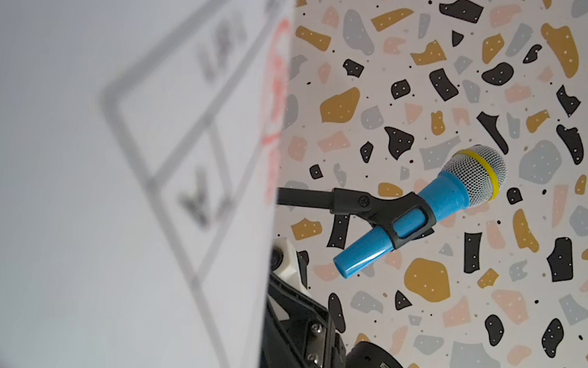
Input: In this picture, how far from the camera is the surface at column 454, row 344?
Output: 54 centimetres
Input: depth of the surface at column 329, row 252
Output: 54 centimetres
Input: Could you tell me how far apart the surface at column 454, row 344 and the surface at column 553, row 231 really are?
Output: 20 centimetres
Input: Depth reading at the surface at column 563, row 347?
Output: 56 centimetres
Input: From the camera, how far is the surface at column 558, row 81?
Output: 60 centimetres
